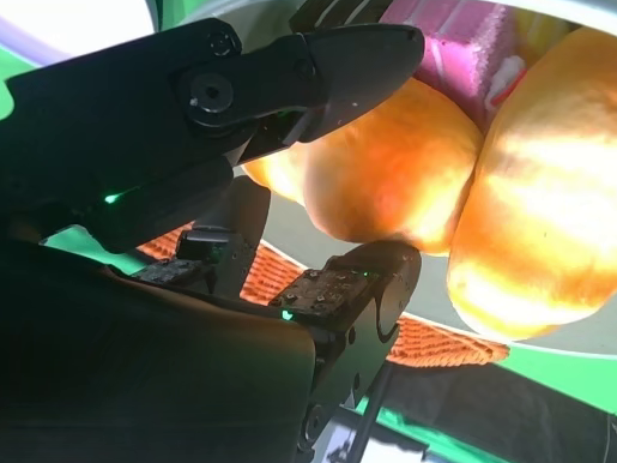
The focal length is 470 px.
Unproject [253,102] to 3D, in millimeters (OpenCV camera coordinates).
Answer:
(-10, -23, 82)

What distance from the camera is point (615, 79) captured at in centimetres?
9.8

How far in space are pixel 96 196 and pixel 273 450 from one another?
0.05 m

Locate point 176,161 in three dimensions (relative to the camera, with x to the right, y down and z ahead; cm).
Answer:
(-2.1, -1.1, 7.6)

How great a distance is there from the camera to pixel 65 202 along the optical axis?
0.07 meters

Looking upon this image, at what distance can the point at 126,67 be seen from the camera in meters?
0.07

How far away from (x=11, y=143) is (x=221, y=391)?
0.151 feet

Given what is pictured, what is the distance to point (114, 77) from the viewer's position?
0.238 feet

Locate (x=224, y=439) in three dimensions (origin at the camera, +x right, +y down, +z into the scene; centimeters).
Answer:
(-1.2, 3.1, 6.9)

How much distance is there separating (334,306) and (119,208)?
5.3 centimetres

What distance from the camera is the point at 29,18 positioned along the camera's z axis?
302 mm

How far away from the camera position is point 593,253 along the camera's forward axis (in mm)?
119

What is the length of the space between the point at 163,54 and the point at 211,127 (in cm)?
1.4

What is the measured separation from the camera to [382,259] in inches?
5.01

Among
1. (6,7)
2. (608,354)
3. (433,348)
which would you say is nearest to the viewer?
(608,354)

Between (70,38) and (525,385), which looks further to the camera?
(525,385)

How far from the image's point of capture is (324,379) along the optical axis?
95mm

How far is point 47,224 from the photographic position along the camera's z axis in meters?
0.07

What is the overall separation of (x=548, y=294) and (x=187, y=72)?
0.11 metres

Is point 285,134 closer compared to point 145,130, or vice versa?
point 145,130

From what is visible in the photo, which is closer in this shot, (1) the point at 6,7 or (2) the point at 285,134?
(2) the point at 285,134

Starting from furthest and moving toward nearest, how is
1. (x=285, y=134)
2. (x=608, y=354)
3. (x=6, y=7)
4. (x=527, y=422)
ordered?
1. (x=527, y=422)
2. (x=6, y=7)
3. (x=608, y=354)
4. (x=285, y=134)

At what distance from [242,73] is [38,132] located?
33 mm
